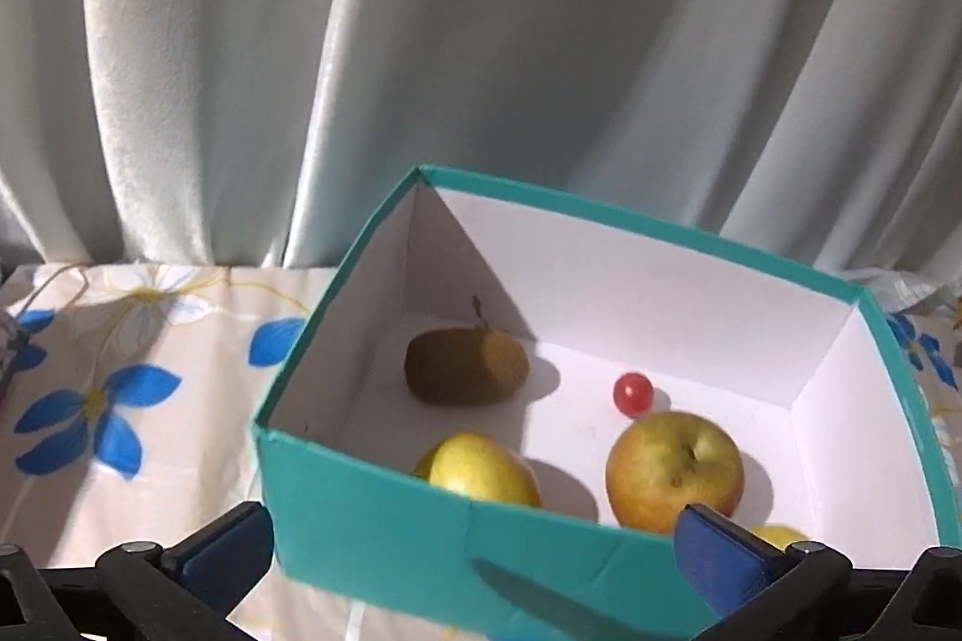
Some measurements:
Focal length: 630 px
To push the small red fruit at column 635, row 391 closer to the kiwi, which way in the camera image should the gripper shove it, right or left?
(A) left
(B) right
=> (A) left
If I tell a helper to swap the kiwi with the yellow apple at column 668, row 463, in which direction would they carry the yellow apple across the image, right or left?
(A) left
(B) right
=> (A) left
